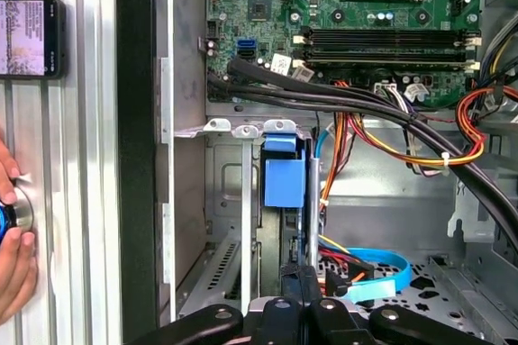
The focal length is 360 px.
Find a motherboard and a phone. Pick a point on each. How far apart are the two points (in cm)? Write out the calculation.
Motherboard: at (365, 3), depth ≈ 31.9 cm
Phone: at (27, 25), depth ≈ 34.3 cm
Difference in the image plane ≈ 32.3 cm
Depth difference = 34.3 - 31.9 = 2.4 cm
Distance = √(difference in the image plane² + depth difference²) = √(32.3² + 2.4²) = 32.4 cm
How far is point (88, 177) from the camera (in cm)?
36.5
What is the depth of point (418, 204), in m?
0.347
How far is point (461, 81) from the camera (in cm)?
32.0
